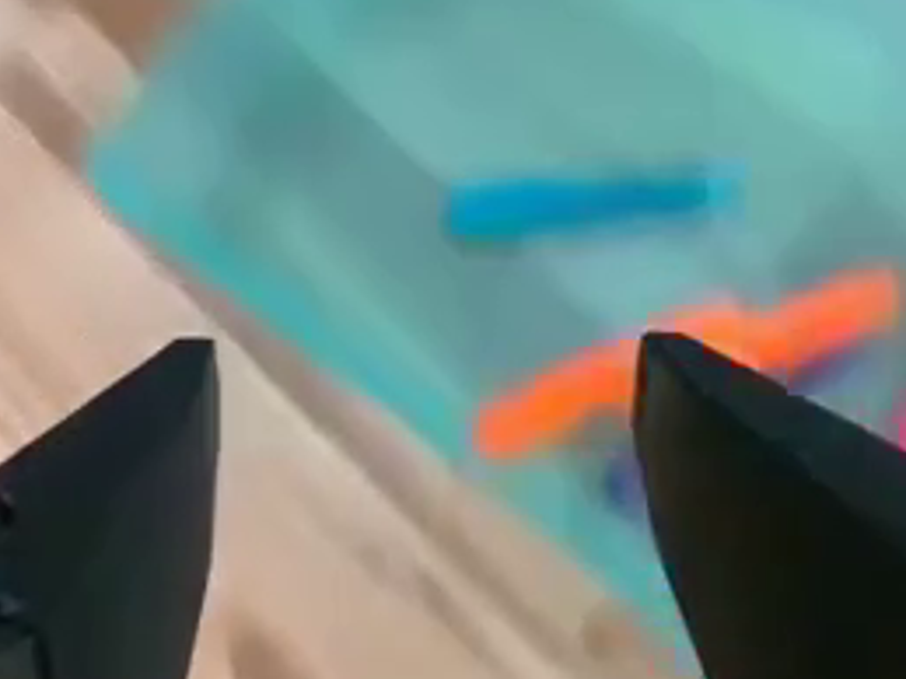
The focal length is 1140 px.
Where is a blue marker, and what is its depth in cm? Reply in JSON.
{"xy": [508, 208], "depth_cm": 36.3}
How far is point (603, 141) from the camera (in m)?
0.36
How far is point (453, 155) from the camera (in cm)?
37.1
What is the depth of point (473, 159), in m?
0.37
